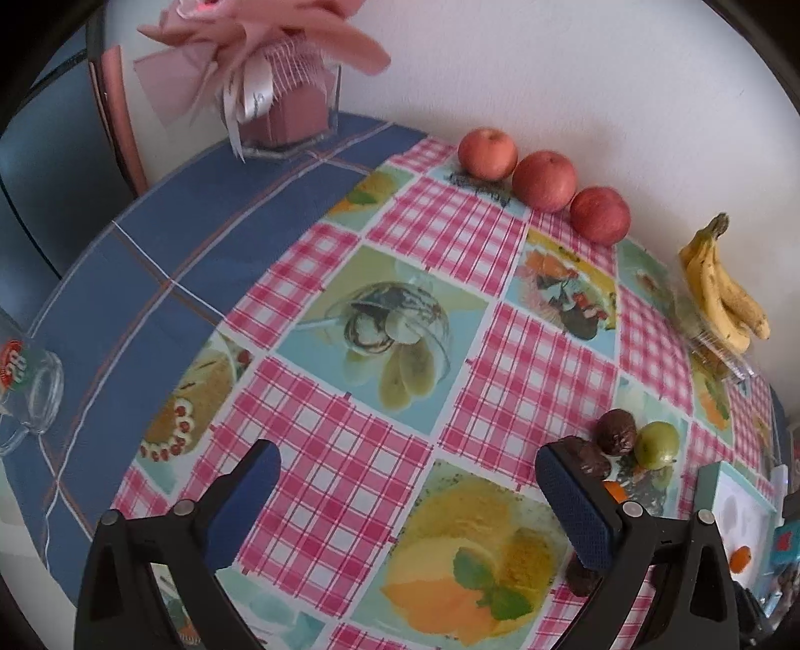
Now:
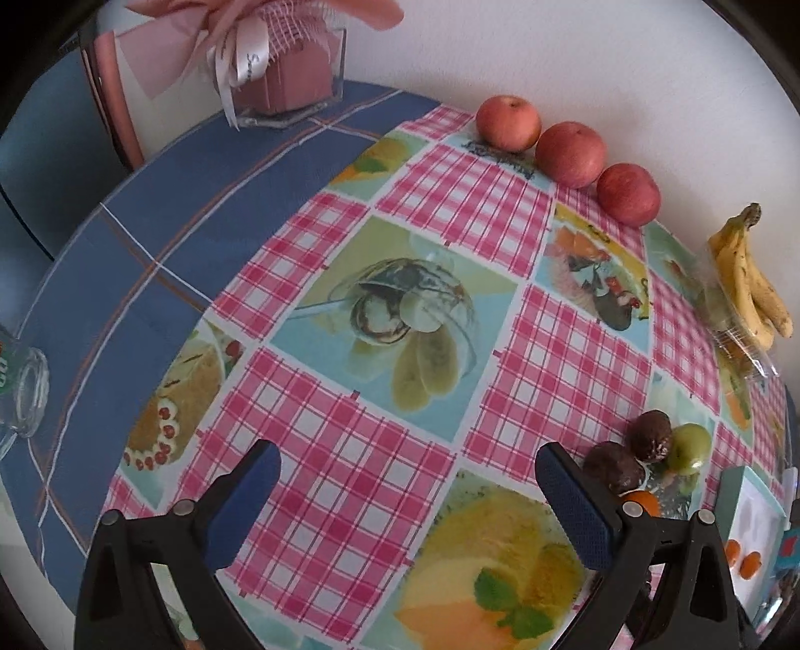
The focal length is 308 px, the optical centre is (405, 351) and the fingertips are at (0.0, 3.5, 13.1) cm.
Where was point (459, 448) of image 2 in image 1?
[436, 441]
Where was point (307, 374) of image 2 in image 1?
[307, 378]
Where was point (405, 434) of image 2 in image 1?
[390, 428]
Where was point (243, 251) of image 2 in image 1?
[251, 273]
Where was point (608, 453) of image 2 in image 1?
[571, 445]
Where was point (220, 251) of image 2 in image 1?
[231, 272]
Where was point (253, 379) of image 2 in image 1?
[261, 382]
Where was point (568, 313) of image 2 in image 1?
[535, 326]
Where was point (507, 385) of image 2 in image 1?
[478, 388]
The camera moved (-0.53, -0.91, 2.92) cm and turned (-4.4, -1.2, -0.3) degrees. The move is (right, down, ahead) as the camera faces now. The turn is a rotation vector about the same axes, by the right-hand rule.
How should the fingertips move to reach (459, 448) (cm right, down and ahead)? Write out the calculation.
In image 1: (436, 441)
Lens distortion: small
Without the rotation = (436, 441) rotated by (4.4, 1.2, 0.3) degrees = (441, 416)
Disparity in y = 416 − 448 = -32 px
Pixels from centre = 416 − 351 = 65 px
Depth = (focal length × move down − pixels from centre × move ahead) ÷ disparity = (308 × (-0.91) − 65 × 2.92) ÷ (-32) = (-280.28 − 189.8) ÷ (-32) = -470.08 ÷ (-32) = 14.7 cm
Right of the camera ≈ 2.7 cm
Down from the camera ≈ 4.8 cm
Offset = (right, down, depth) − fingertips = (2.7, 4.8, 14.7) − (0.0, 3.5, 13.1) = (2.7, 1.3, 1.6) cm
Between the fingers? maybe
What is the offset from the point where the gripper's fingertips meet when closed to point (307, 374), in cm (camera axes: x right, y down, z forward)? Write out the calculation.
In image 1: (307, 378)
Lens distortion: small
Without the rotation = (307, 378) rotated by (4.4, 1.2, 0.3) degrees = (314, 354)
Disparity in y = 354 − 374 = -20 px
Pixels from centre = 354 − 351 = 3 px
Depth = (focal length × move down − pixels from centre × move ahead) ÷ disparity = (308 × (-0.91) − 3 × 2.92) ÷ (-20) = (-280.28 − 8.76) ÷ (-20) = -289.04 ÷ (-20) = 14.5 cm
Right of the camera ≈ -4.8 cm
Down from the camera ≈ 1.1 cm
Offset = (right, down, depth) − fingertips = (-4.8, 1.1, 14.5) − (0.0, 3.5, 13.1) = (-4.8, -2.4, 1.4) cm
Between the fingers? no
